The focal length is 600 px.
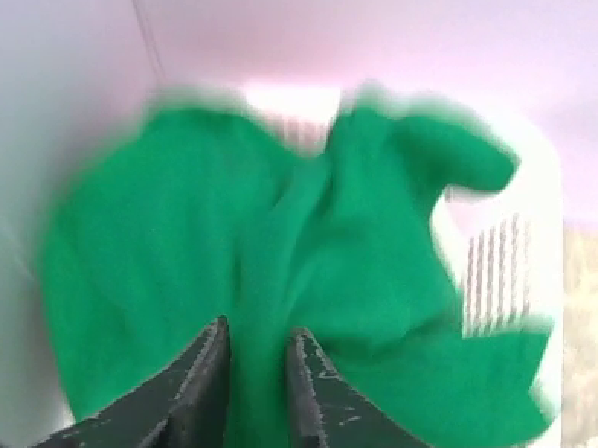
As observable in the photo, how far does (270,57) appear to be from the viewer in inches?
14.42

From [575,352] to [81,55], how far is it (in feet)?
1.27

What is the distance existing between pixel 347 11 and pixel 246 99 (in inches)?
4.03

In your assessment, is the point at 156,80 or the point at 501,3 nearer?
the point at 501,3

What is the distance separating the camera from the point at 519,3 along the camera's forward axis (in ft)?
0.97

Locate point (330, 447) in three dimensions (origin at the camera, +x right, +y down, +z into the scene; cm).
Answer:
(0.4, 2.8, 7.4)

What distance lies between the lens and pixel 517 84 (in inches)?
13.71

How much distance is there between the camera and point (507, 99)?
0.36 metres

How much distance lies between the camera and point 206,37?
1.179 feet

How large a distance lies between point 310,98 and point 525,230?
159mm

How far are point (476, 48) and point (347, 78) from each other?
0.259ft

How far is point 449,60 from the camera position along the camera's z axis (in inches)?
13.41

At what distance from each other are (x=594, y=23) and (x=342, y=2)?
4.83 inches

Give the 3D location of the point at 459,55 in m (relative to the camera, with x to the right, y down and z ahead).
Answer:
(0.088, -0.091, 0.335)

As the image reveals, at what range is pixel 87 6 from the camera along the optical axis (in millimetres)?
288

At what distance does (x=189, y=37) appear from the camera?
1.186 ft

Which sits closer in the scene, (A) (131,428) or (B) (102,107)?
(A) (131,428)

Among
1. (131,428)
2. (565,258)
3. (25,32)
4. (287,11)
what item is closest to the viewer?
(131,428)

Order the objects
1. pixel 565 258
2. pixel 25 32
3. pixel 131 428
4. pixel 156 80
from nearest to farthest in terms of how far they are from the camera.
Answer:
pixel 131 428
pixel 25 32
pixel 156 80
pixel 565 258

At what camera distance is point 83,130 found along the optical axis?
0.30m

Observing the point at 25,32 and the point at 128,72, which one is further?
the point at 128,72

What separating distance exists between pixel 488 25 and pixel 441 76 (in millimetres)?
49

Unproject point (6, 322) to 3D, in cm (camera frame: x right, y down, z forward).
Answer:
(-12.7, 4.3, 25.2)
